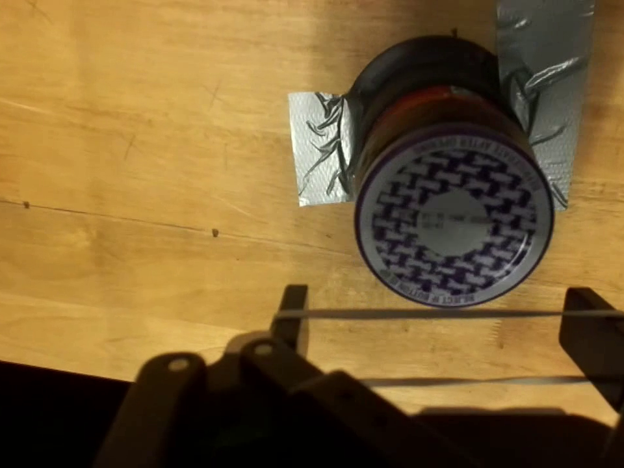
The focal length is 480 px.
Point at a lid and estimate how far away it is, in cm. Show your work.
Location: (455, 200)
Endpoints: (355, 215), (552, 215)
Size in the image = 552 - 355 = 197 px
Actual size ≈ 6.2 cm
Depth = focal length × actual size / size in the image = 480 × 6.2 / 197 = 15.1 cm
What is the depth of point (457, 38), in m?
0.26
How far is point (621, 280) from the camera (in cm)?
30.6
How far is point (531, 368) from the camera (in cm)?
34.4
